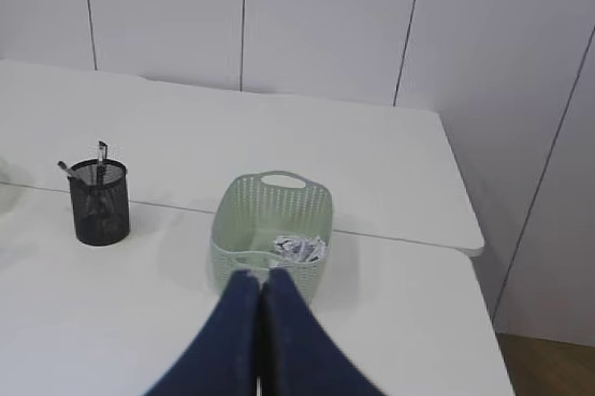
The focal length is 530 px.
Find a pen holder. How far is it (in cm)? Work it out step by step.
Location: (99, 198)
Edge pixels: (96, 160), (102, 245)
Span in pixels = √((102 - 96)² + (245 - 160)²) = 85 px
True span ≈ 12.8 cm
Distance = focal length × true span / span in pixels = 530 × 12.8 / 85 = 79.8 cm
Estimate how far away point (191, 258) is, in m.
0.758
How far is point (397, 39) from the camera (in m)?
1.210
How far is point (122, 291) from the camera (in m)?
0.693
